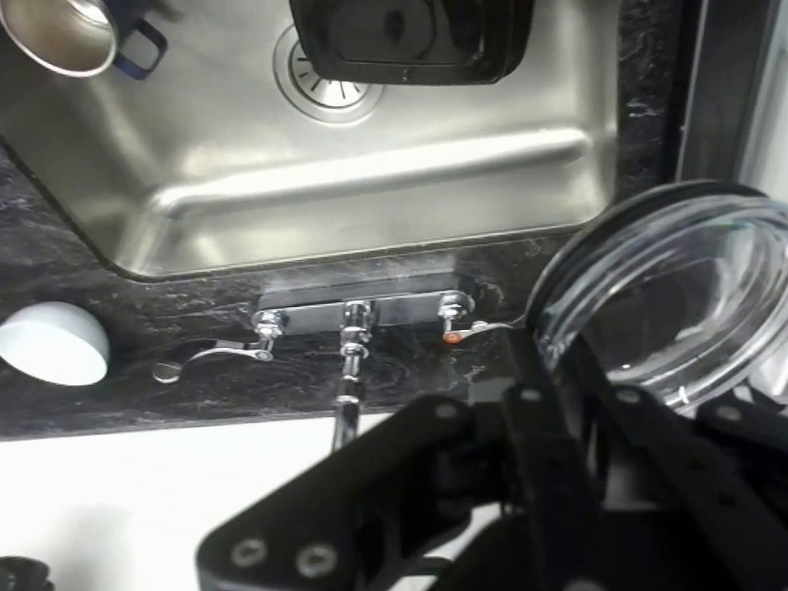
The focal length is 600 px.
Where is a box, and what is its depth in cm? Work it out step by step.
Pixel: (412, 40)
Endpoints: (300, 43), (527, 43)
Apparent span = 527 - 300 = 227 px
True span ≈ 21.7 cm
Depth = focal length * true span / apparent span = 600 * 21.7 / 227 = 57.4 cm
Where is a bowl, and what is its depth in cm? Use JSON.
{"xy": [52, 343], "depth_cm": 73.0}
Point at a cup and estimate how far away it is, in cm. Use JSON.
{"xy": [61, 33], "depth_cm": 51.7}
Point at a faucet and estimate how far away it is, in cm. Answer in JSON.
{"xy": [355, 354], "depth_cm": 65.2}
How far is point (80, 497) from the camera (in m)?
0.830
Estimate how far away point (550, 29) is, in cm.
58.2
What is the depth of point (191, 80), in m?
0.632
